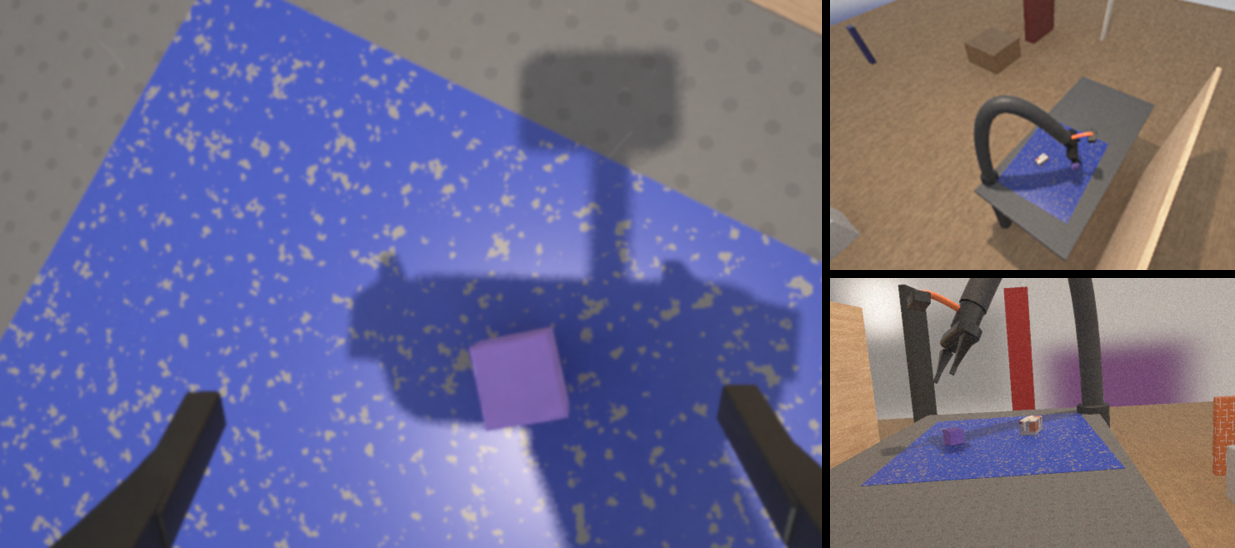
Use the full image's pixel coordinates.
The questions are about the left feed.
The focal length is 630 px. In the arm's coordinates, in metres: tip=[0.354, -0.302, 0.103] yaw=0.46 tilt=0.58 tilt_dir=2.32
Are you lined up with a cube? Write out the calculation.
Cube: pixel (520, 380)
Where the gripper would land: (515, 352)
Error right in the picture ≈ 0.002 m
Error up in the picture ≈ -0.010 m
Picture right, in the arm's axes = (cos(yaw), sin(yaw)) = (cos(0.46), sin(0.46)) = (0.896, 0.444)
Picture up, in the arm's axes = (-sin(yaw), cos(yaw)) = (-0.444, 0.896)
Move = error right × picture right + error up × picture up = 0.002 × (0.896, 0.444) + (-0.010) × (-0.444, 0.896) = (0.006, -0.008) m
Target = tip + move = (0.354, -0.302) + (0.006, -0.008) = (0.360, -0.310) m
Length of the move = √(0.006² + (-0.008)²) = 0.010 m
Lined up (within 0.02 m)? 0.010 < 0.02, so yes
